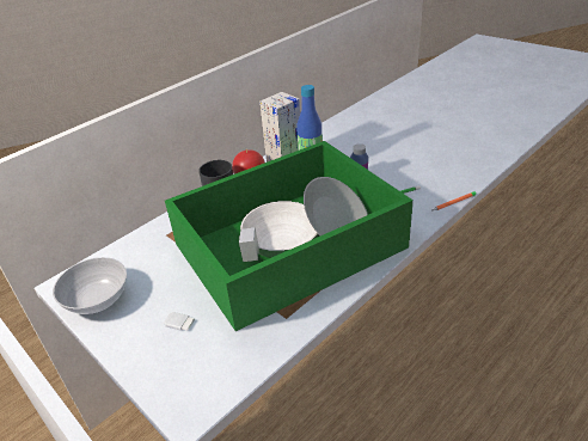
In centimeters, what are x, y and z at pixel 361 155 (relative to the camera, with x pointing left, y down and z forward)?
(-15.8, -15.2, 124.2)

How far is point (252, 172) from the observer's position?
1139 millimetres

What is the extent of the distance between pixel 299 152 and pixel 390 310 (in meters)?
1.055

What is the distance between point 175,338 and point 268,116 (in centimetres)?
58.8

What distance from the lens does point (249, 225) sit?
1.106 m

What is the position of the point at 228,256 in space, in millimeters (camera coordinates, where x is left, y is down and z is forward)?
(138, 76, 1094)

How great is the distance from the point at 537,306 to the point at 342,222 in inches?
50.01

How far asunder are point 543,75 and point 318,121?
888 millimetres

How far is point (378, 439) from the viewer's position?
1.625 metres

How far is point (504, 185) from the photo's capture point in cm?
265.1

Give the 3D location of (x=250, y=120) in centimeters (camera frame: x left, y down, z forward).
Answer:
(14.2, -32.5, 168.2)

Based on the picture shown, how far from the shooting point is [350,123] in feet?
5.041

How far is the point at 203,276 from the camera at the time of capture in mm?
1001

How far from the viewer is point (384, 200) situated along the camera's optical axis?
1074 millimetres

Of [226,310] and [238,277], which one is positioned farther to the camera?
[226,310]

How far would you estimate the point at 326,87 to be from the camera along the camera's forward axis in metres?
1.905

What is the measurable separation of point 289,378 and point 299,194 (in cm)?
83.9

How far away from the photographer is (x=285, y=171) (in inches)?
46.73

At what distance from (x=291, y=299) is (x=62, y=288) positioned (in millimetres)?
453
